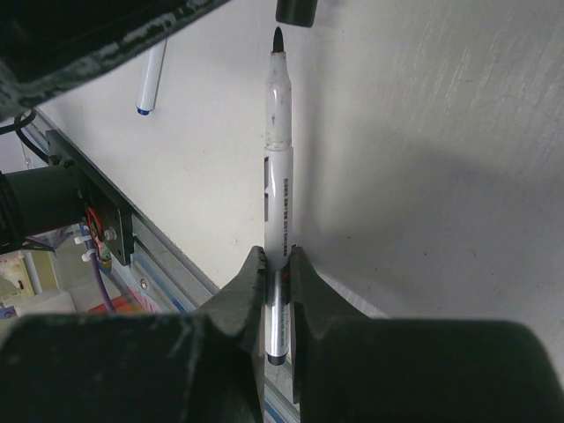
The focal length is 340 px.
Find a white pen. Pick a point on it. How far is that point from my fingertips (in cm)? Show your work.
Where the fingertips would meet: pixel (279, 254), depth ≈ 14.9 cm
White pen: pixel (278, 152), depth ≈ 11.2 cm
Forward = object depth − fingertip depth = 11.2 − 14.9 = -3.7 cm
Right of the fingertips ≈ 0.0 cm
Down from the fingertips ≈ -3.8 cm
Distance = √(forward² + right² + down²) = √((-3.7)² + 0.0² + (-3.8)²) = 5.3 cm
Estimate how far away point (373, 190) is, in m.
0.117
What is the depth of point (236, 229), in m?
0.182
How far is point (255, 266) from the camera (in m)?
0.116
